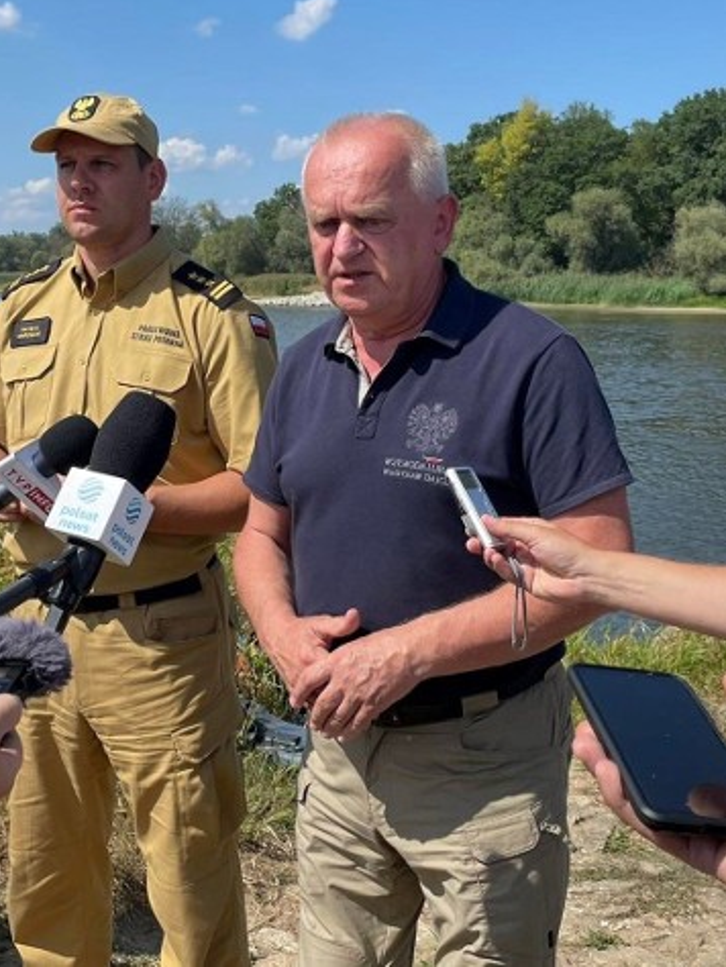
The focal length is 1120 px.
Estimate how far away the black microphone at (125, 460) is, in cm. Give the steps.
Opposite edges: (147, 391), (56, 630)
Real size across the line of sight ~ 42.4 cm
Size in the image = sqrt((147 - 56)**2 + (630 - 391)**2) = 256 px
Depth = focal length * real size / size in the image = 1120 * 42.4 / 256 = 185.5 cm
